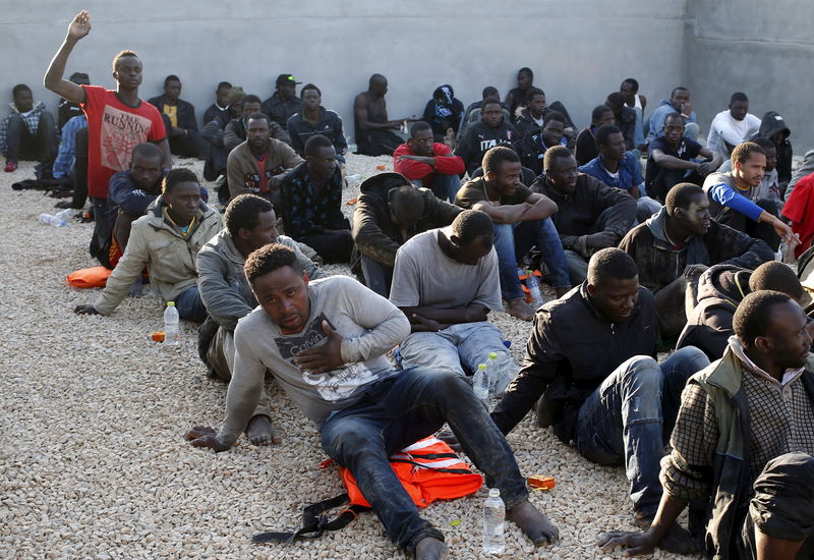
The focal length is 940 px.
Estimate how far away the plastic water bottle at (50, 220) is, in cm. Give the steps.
Edges: (38, 218), (65, 222)
Actual span ≈ 31.6 cm
Span in the image = sqrt((65 - 38)^2 + (222 - 218)^2) = 27 px
Distance = focal length * actual span / span in the image = 940 * 31.6 / 27 = 1100.1 cm
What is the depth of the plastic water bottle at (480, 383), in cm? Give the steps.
Edges: (483, 363), (484, 404)
Actual span ≈ 26.9 cm
Span in the image = sqrt((484 - 483)^2 + (404 - 363)^2) = 41 px
Distance = focal length * actual span / span in the image = 940 * 26.9 / 41 = 616.7 cm
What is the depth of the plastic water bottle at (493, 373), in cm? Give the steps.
Edges: (491, 352), (494, 395)
Actual span ≈ 28.8 cm
Span in the image = sqrt((494 - 491)^2 + (395 - 352)^2) = 43 px
Distance = focal length * actual span / span in the image = 940 * 28.8 / 43 = 629.6 cm
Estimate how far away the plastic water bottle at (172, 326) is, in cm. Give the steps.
Edges: (171, 301), (172, 345)
Actual span ≈ 33.8 cm
Span in the image = sqrt((172 - 171)^2 + (345 - 301)^2) = 44 px
Distance = focal length * actual span / span in the image = 940 * 33.8 / 44 = 722.1 cm
